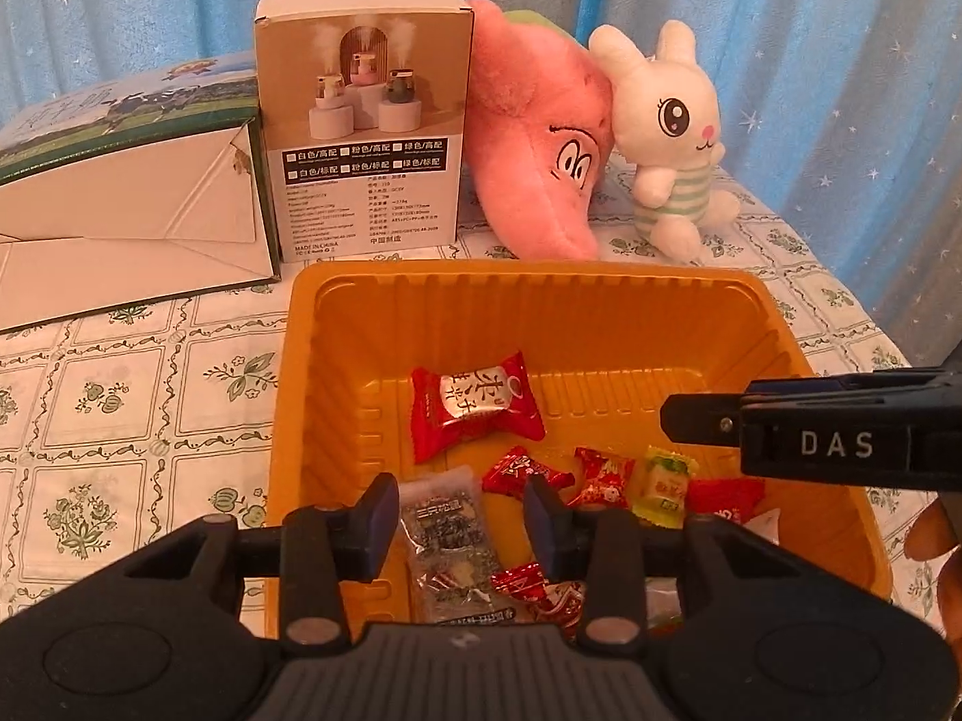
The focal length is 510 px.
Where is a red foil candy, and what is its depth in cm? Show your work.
Position in the image: (455, 408)
Endpoints: (411, 416), (532, 393)
Apparent size = sqrt((532 - 411)**2 + (416 - 393)**2) = 123 px
Physical size ~ 6.3 cm
Distance = focal length * physical size / apparent size = 510 * 6.3 / 123 = 26.1 cm
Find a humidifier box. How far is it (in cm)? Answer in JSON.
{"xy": [364, 72], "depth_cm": 27.0}
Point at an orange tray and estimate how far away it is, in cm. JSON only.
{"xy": [607, 340], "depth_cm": 29.1}
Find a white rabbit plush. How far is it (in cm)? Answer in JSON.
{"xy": [664, 100], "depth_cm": 31.5}
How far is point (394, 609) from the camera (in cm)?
20.7
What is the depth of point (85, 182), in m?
0.240
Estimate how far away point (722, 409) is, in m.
0.171
